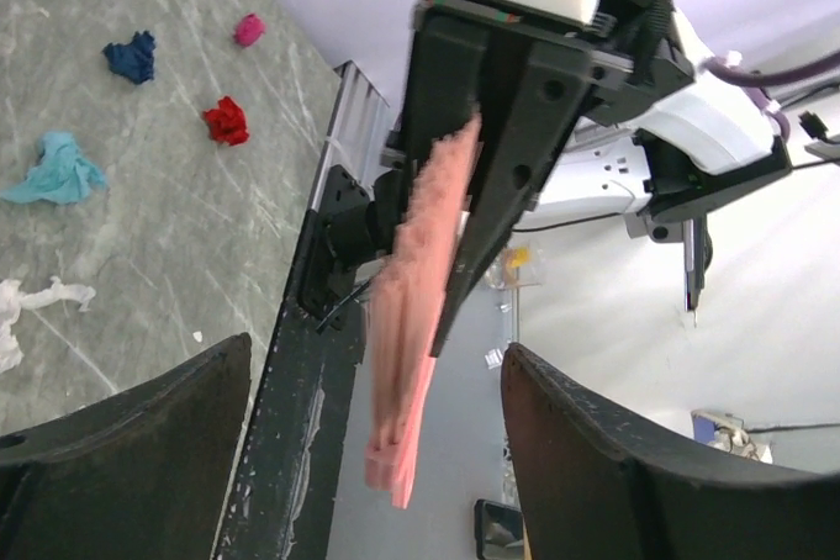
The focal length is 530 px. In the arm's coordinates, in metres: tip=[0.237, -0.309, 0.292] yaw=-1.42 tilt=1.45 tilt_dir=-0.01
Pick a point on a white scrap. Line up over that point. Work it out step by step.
White scrap: pixel (4, 354)
Spot straight below the gripper: (375, 349)
Gap right in the image ≈ -0.011 m
Gap up in the image ≈ 0.053 m
Image right, in the arm's axes = (cos(yaw), sin(yaw)) = (cos(-1.42), sin(-1.42)) = (0.150, -0.989)
Image up, in the arm's axes = (-sin(yaw), cos(yaw)) = (0.989, 0.150)
Move = gap right * image right + gap up * image up = -0.011 * (0.150, -0.989) + 0.053 * (0.989, 0.150) = (0.051, 0.019) m
Target = tip + move = (0.237, -0.309) + (0.051, 0.019) = (0.288, -0.290) m
Length of the move = sqrt(0.051^2 + 0.019^2) = 0.054 m
Lined up already (within 0.02 m)? 0.054 >= 0.02, so no
